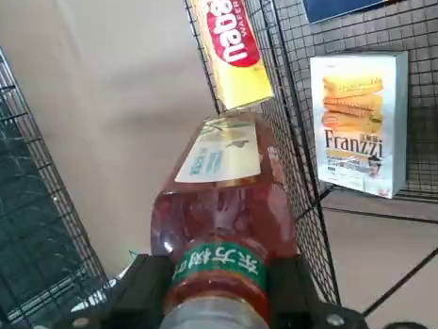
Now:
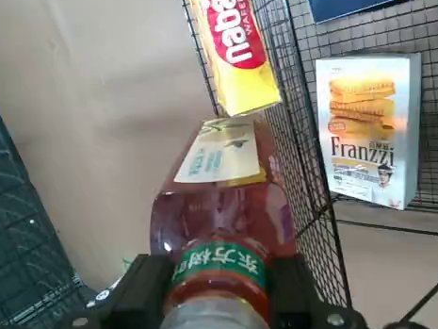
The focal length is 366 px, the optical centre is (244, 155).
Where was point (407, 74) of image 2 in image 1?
[394, 71]
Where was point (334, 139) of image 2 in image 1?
[328, 132]
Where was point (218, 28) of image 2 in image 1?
[216, 31]
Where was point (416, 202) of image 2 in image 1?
[404, 191]
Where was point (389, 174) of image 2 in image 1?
[378, 165]
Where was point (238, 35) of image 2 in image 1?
[234, 37]
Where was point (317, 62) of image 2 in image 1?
[312, 60]
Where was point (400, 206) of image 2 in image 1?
[389, 195]
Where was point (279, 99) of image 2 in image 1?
[272, 95]
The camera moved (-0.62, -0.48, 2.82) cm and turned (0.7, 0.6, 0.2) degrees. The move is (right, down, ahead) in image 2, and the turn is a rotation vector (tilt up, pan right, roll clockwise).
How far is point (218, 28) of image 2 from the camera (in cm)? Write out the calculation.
In image 1: (216, 31)
Lens distortion: small
Without the rotation = (216, 31) rotated by (-0.7, -0.6, -0.2) degrees = (212, 36)
Parallax in y = 36 - 28 = 8 px, too small to triangulate
Depth ≈ 22.2 cm
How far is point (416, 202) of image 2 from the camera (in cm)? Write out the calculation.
In image 1: (404, 191)
Lens distortion: small
Without the rotation = (404, 191) rotated by (-0.7, -0.6, -0.2) degrees = (400, 195)
Parallax in x = 400 - 416 = -16 px
Pixels from centre = 400 - 244 = 156 px
Depth = (focal length * move right - pixels from centre * move ahead) / parallax = (366 * (-0.62) - 156 * 2.82) / (-16) = (-226.92 - 439.92) / (-16) = -666.84 / (-16) = 41.7 cm
